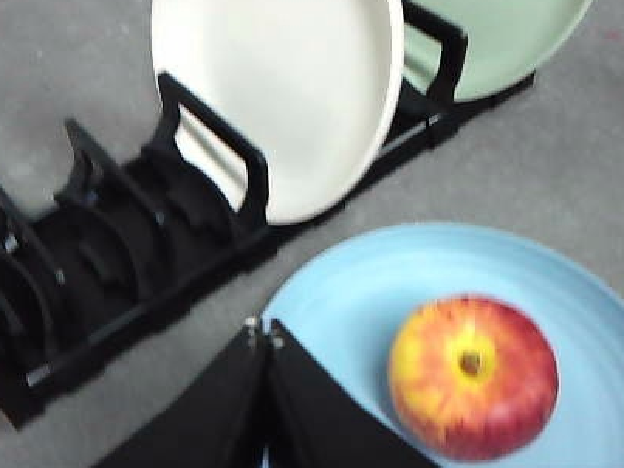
(1) Where would the blue plate at (618, 423) land, top or bottom, once the image is given a quarter-turn clockwise?
Solution: Bottom.
(2) Gust hitting the rack at (10, 312) on its outward-facing side: would it move right or left in the photo?
Solution: Right.
(3) Looking at this photo directly, which side of the picture is the apple on, right or left?
Solution: Right.
(4) If I flick the apple sideways toward whichever left-or-right border of the image is closest, does it go right or left?
Solution: Right.
